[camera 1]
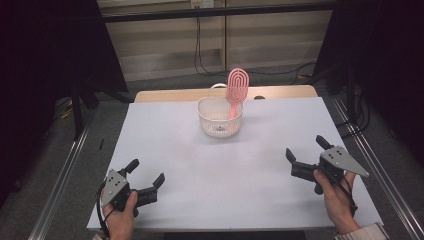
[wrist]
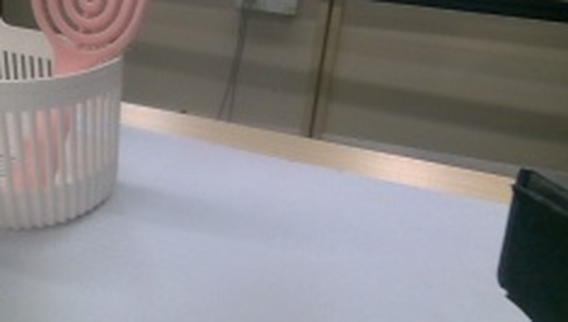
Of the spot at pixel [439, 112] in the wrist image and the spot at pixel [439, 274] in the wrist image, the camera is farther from the spot at pixel [439, 112] in the wrist image.
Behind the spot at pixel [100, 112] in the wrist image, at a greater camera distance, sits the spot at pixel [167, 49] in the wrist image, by 126.5 cm.
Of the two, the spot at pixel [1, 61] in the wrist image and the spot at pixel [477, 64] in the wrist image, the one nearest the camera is the spot at pixel [1, 61] in the wrist image.
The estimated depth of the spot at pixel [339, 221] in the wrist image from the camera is 36.2 cm.
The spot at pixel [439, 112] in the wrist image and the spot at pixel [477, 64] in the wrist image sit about 15.9 cm from each other.
